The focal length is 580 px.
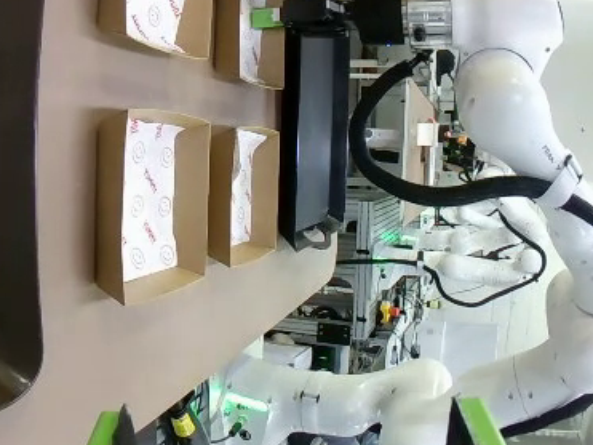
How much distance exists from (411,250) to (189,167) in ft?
8.087

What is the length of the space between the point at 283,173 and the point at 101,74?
409 mm

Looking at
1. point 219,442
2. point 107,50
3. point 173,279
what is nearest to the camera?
point 107,50

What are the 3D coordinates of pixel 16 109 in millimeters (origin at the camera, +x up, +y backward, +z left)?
(65, -301, 160)

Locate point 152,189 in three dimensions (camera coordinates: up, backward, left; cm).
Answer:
(2.8, -48.6, 12.3)

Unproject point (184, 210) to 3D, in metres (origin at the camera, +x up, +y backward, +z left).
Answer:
(0.011, -0.530, 0.104)

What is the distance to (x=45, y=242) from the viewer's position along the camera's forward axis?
36.0cm

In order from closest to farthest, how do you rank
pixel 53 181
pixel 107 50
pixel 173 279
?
pixel 53 181 → pixel 107 50 → pixel 173 279

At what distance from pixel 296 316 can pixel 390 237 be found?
600 mm

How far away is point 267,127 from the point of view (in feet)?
2.391

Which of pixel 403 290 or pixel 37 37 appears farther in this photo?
pixel 403 290

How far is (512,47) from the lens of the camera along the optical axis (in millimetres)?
585

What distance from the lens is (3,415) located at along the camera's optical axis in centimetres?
32.2

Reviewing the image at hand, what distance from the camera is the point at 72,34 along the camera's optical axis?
369 mm

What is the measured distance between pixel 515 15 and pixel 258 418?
30.35 inches

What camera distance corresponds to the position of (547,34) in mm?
577

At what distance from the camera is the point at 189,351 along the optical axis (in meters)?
0.564

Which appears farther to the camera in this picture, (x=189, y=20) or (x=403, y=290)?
(x=403, y=290)

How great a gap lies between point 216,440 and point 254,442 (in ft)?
0.338

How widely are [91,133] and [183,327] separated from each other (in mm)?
227

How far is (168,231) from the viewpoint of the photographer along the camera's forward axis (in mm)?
515

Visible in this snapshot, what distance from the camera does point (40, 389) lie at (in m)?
0.357

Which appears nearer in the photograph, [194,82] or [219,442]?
[194,82]
